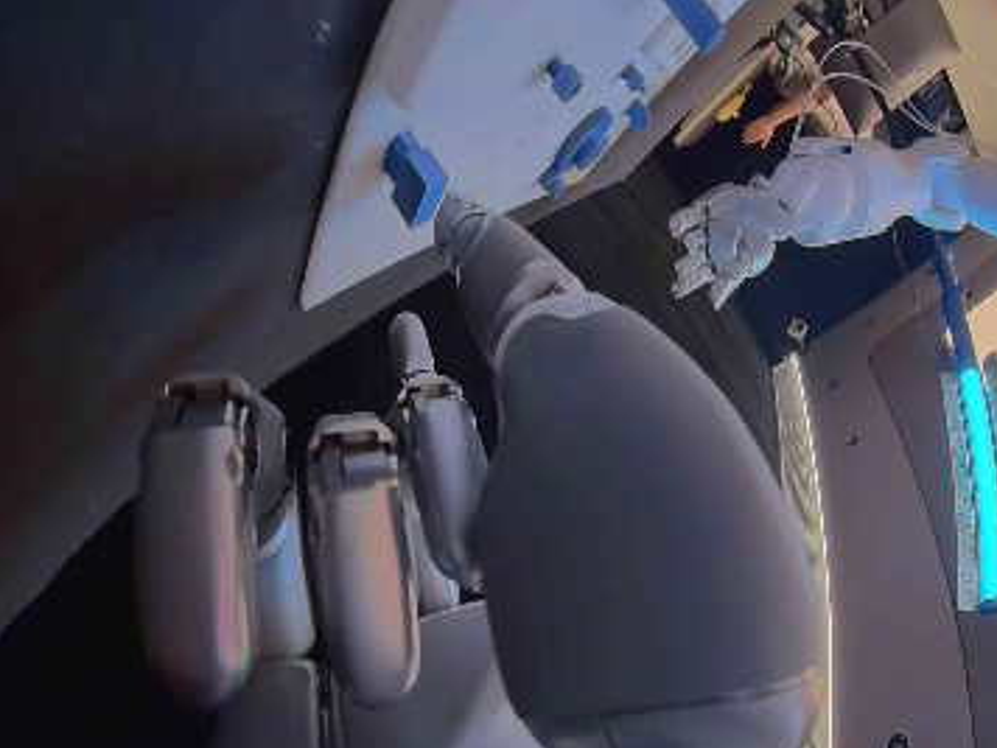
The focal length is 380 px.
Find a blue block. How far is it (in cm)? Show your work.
Pixel: (418, 180)
Edge pixels: (392, 192), (437, 162)
Apparent span = √((437 − 392)² + (192 − 162)²) = 54 px
Physical span ≈ 2.0 cm
Depth = focal length × physical span ÷ apparent span = 380 × 2.0 ÷ 54 = 14.1 cm
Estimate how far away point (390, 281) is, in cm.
26.1
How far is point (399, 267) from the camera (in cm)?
25.3
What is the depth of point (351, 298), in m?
0.229
